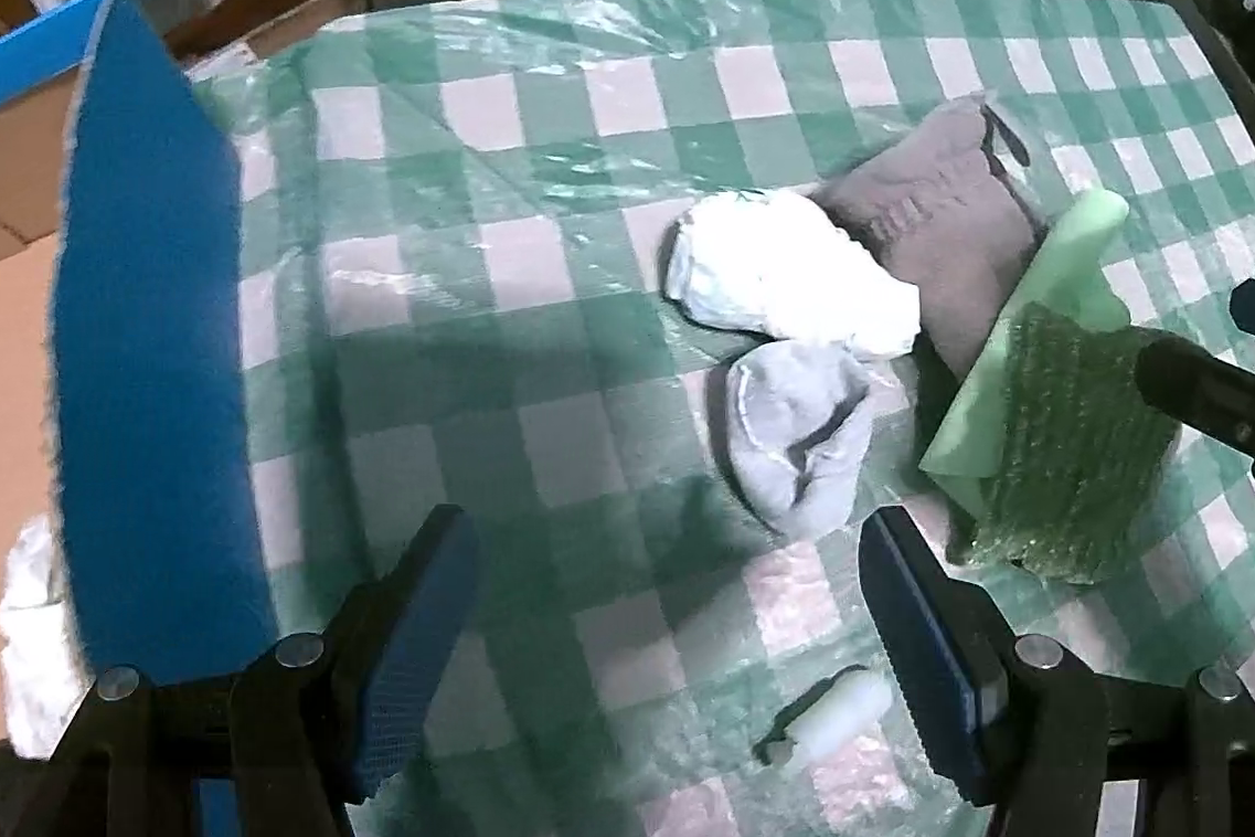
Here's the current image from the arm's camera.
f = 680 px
(1) Which half of a non-mirrored copy of this photo contains the green scouring sponge, left or right? Return JSON.
Solution: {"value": "right"}
(2) Relative to the cardboard box at 151,299, is steering to the right a move toward or away from it? Return JSON.
Solution: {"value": "away from"}
(3) Counting sideways only, which of the light grey sock at 797,432 or the green scouring sponge sits farther from the left side of the frame? Return JSON.
Solution: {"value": "the green scouring sponge"}
(4) If the centre marker had to be moved to sit on the brown-grey folded cloth at 946,211, should the marker go left or right? Return JSON.
Solution: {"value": "right"}
(5) To spot the cardboard box at 151,299 near the end of an edge-to-edge sweep of the photo, should the sweep begin at the left or right edge? Return JSON.
Solution: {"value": "right"}
